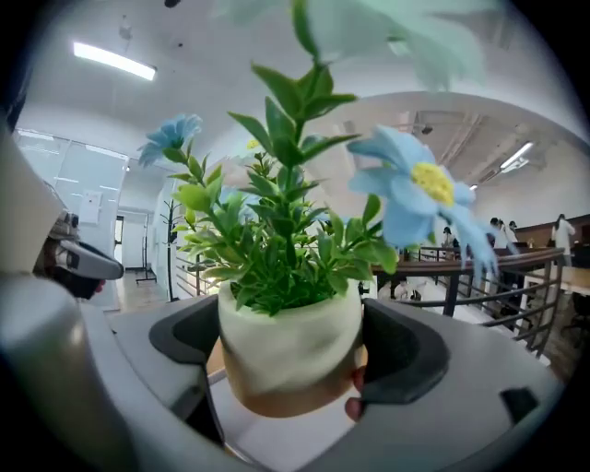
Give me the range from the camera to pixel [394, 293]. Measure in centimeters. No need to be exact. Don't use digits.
three hundred sixty-six centimetres
